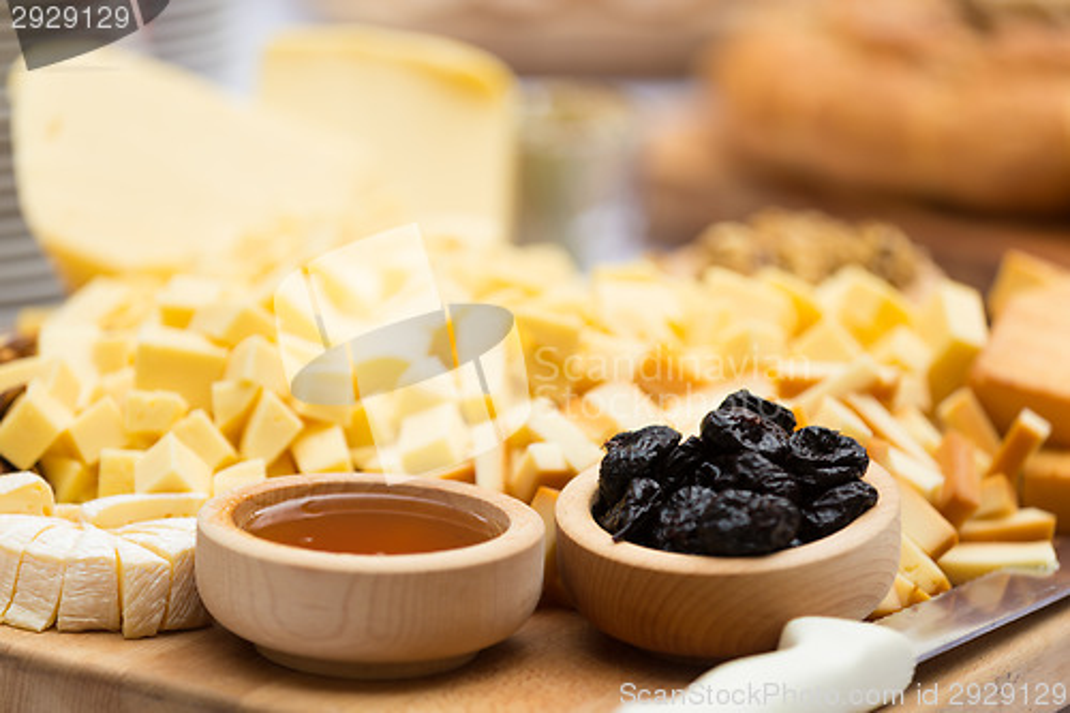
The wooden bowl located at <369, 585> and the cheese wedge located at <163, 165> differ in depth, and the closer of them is the wooden bowl.
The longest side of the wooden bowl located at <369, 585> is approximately 4 inches.
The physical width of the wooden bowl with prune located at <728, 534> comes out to 4 inches.
